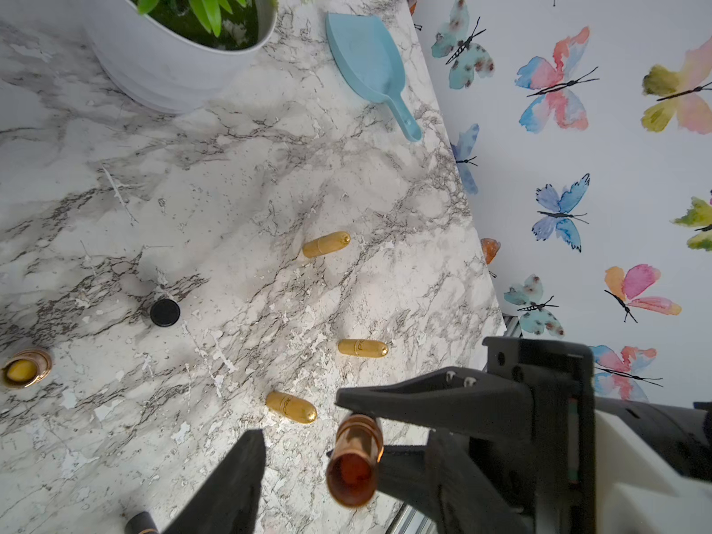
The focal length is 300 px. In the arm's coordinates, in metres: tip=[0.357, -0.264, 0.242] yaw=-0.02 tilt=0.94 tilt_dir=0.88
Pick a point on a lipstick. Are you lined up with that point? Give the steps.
Lipstick: at (355, 463)
Where the gripper would land if lowered straight down: (178, 380)
Offset right in the picture: about 0.019 m
Offset up in the picture: about -0.014 m
Picture right, in the arm's axes = (cos(yaw), sin(yaw)) = (cos(-0.02), sin(-0.02)) = (1.000, -0.020)
Picture up, in the arm's axes = (-sin(yaw), cos(yaw)) = (0.020, 1.000)
Move = offset right * picture right + offset up * picture up = 0.019 * (1.000, -0.020) + (-0.014) * (0.020, 1.000) = (0.019, -0.014) m
Goal = tip + move = (0.357, -0.264) + (0.019, -0.014) = (0.376, -0.278) m
Distance to move = sqrt(0.019^2 + (-0.014)^2) = 0.024 m
Lined up (within 0.02 m)? 0.024 >= 0.02, so no
